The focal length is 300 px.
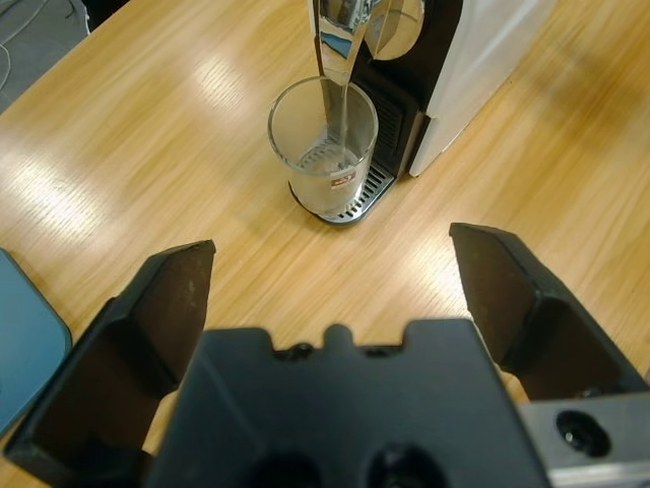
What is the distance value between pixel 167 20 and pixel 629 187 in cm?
54.1

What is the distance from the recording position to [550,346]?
0.244ft

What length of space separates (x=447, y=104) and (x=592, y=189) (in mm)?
213

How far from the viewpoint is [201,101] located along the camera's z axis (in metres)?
0.329

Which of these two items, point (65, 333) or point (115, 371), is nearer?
point (115, 371)

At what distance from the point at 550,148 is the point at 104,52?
1.675 ft

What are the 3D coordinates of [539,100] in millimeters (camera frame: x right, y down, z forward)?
(222, -174, 318)

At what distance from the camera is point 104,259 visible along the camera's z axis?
0.295 metres

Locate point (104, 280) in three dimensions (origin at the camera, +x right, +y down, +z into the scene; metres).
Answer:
(-0.221, 0.016, 0.291)

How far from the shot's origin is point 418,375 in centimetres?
4.9

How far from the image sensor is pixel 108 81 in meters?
0.337

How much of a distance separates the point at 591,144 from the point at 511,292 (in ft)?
1.112

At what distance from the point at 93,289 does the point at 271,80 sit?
282 mm

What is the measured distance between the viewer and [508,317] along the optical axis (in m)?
0.083

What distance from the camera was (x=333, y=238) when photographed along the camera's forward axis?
294 mm

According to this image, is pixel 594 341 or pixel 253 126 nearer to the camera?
pixel 594 341

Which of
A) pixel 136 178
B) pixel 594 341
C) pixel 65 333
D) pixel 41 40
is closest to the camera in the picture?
pixel 594 341

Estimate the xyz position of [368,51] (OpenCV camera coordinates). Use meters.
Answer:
(0.020, -0.115, 0.163)

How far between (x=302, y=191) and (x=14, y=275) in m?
0.305

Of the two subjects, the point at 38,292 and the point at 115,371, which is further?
the point at 38,292

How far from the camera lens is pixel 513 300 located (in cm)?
8.1

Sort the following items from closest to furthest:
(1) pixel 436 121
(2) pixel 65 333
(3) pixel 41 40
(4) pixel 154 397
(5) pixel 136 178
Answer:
(4) pixel 154 397 → (1) pixel 436 121 → (2) pixel 65 333 → (5) pixel 136 178 → (3) pixel 41 40

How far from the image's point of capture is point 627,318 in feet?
0.887
